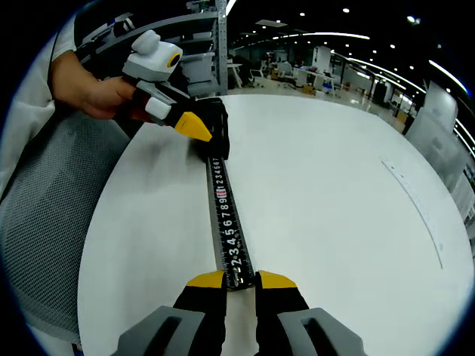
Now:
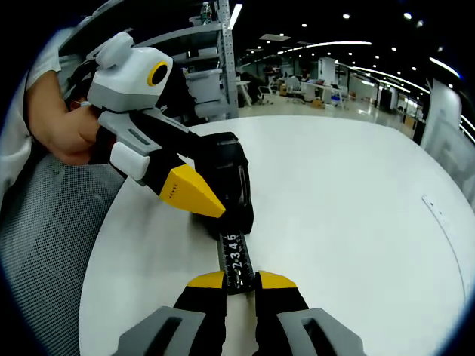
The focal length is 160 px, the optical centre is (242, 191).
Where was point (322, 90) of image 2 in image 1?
[314, 77]
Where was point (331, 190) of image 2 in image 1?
[294, 143]
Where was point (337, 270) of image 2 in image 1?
[292, 185]
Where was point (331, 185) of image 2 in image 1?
[295, 140]
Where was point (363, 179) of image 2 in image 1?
[325, 139]
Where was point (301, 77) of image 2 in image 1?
[295, 63]
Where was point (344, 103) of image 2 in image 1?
[336, 92]
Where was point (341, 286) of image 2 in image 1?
[295, 195]
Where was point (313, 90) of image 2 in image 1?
[305, 77]
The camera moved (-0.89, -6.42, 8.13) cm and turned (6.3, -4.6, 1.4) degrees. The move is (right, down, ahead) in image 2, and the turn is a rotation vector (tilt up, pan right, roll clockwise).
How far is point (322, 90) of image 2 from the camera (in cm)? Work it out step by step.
Match in image 1: (314, 77)
Lens distortion: too large to triangulate
Estimated depth ≈ 339.8 cm
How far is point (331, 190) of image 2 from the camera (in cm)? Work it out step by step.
Match in image 1: (294, 143)
Lens distortion: too large to triangulate
Estimated depth ≈ 21.3 cm
